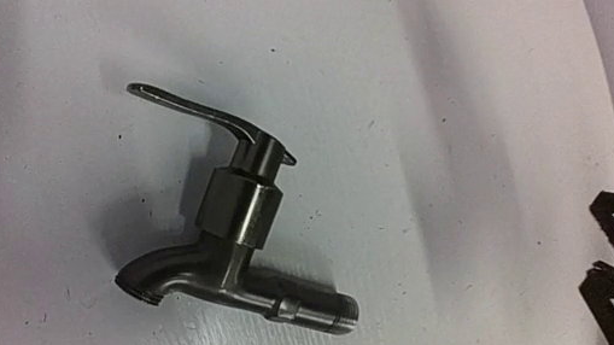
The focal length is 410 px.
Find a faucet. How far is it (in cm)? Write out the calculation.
Pixel: (237, 221)
Opposite edges: (225, 305), (255, 125)
Span in pixels = √((255 − 225)² + (305 − 125)²) = 182 px
True span ≈ 7.3 cm
Distance = focal length × true span / span in pixels = 410 × 7.3 / 182 = 16.4 cm
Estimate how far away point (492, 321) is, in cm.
26.6
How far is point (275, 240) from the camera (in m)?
0.187
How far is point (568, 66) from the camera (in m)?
0.374
